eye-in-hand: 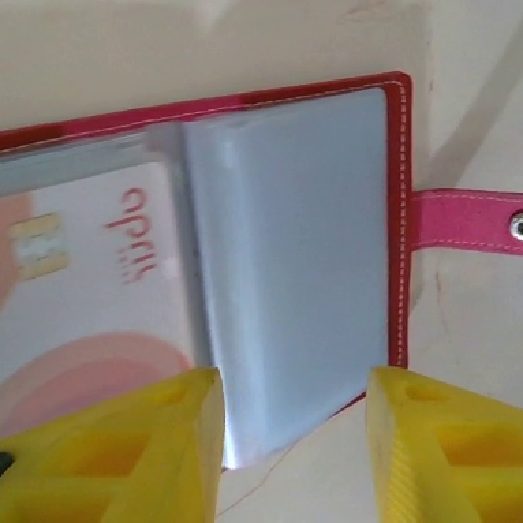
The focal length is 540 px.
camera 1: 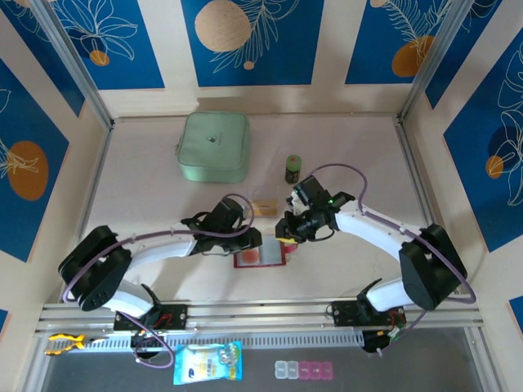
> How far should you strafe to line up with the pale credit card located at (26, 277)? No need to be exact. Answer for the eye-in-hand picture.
5 cm to the left.
